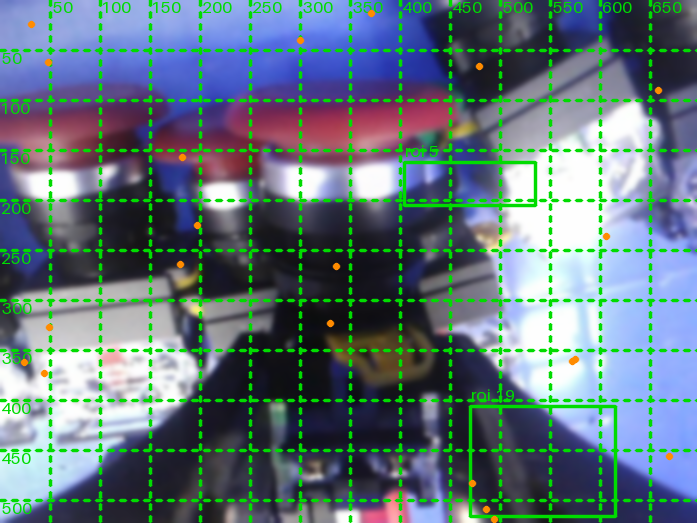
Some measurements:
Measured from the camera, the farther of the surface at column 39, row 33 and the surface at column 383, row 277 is the surface at column 39, row 33.
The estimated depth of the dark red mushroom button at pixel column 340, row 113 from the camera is 98 millimeters.
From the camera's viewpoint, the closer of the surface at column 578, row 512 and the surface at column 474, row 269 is the surface at column 578, row 512.
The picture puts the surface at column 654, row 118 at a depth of 136 millimeters.
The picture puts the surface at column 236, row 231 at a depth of 132 millimeters.
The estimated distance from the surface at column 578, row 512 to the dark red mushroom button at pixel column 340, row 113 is 65 millimeters.
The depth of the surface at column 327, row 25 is 151 millimeters.
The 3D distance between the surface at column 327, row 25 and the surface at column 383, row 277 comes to 75 millimeters.
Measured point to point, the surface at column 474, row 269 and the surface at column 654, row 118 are 51 millimeters apart.
